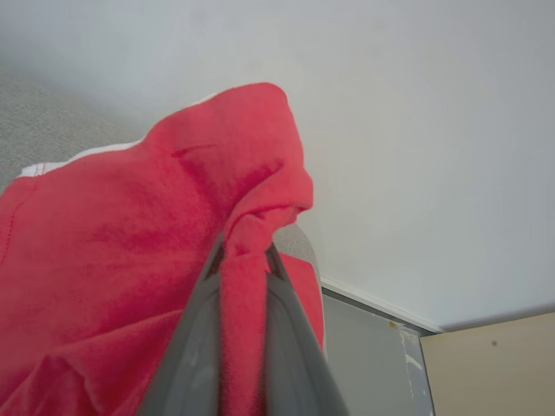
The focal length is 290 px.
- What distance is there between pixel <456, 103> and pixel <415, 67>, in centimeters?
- 7.2cm.
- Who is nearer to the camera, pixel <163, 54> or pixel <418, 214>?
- Pixel <163, 54>.
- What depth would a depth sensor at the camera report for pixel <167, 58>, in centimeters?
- 33.1cm.
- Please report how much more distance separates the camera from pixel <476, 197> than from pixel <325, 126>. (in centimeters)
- 7.8cm.
